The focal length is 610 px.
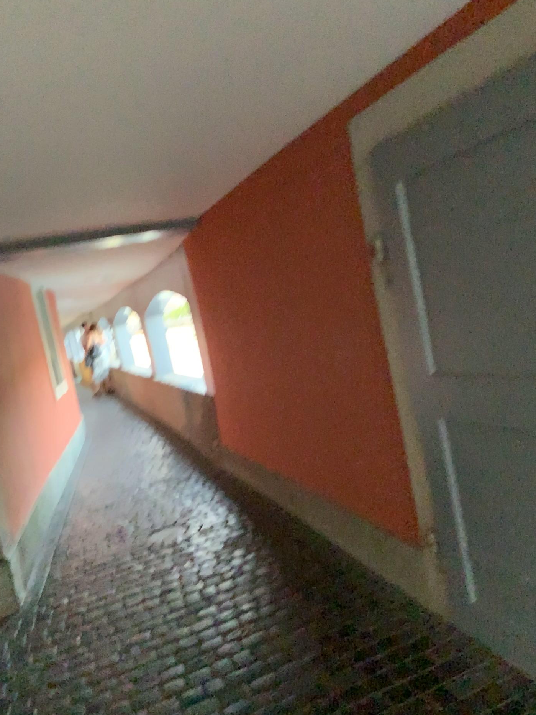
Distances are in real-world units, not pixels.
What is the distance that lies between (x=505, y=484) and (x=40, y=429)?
387 cm

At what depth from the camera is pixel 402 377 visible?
237 centimetres

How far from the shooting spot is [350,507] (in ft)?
10.2

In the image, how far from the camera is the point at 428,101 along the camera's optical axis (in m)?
1.92

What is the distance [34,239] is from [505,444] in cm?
311

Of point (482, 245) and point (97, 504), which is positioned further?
point (97, 504)

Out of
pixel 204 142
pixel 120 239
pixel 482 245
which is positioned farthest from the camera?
pixel 120 239

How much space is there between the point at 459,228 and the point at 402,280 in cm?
37

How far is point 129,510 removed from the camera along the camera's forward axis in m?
4.57

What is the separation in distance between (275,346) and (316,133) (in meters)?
1.30

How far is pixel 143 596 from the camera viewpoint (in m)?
3.17

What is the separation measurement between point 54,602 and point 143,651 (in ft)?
2.87

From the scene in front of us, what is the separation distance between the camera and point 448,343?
81.2 inches

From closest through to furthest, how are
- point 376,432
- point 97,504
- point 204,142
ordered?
point 204,142, point 376,432, point 97,504

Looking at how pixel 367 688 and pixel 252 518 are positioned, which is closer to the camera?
pixel 367 688

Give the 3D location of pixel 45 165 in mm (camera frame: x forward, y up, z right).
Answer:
(2365, 749, -865)

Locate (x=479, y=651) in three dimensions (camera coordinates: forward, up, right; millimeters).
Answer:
(2227, -1063, 768)

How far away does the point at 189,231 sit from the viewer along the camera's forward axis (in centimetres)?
466

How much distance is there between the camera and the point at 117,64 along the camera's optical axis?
63.5 inches

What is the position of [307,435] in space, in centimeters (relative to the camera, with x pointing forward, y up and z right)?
(341, -43, 22)

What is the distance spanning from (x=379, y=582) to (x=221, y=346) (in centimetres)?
228

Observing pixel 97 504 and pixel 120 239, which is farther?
pixel 97 504

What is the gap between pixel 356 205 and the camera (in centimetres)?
242
